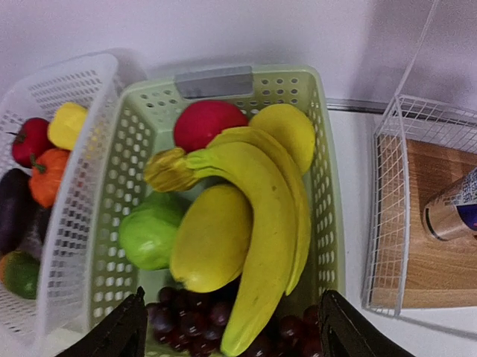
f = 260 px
Suppose a half-photo thumbnail must exclude the part of the green basket at (151, 104). Which half, left or right, should it show? -> right
To move the green basket at (151, 104) to the centre of the picture, should it be slid right or left? -> right
Would a sideways shift to the camera's left take the gripper toward or away from the yellow oblong fruit at (282, 120)? -> away from
